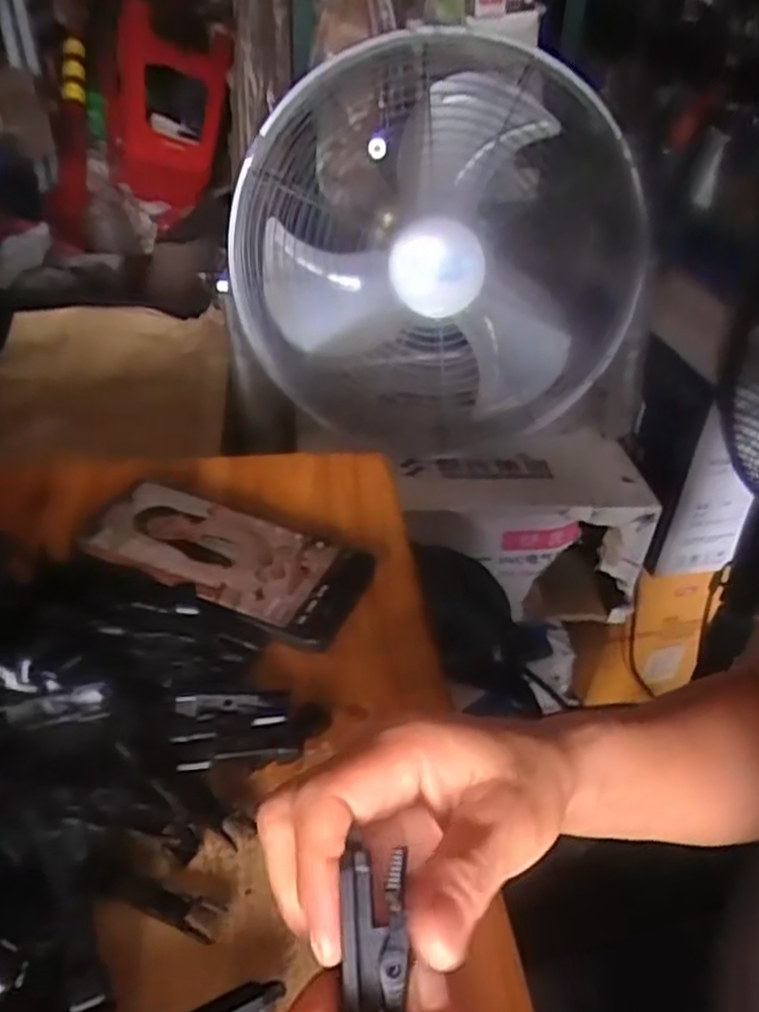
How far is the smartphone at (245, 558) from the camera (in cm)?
44.9
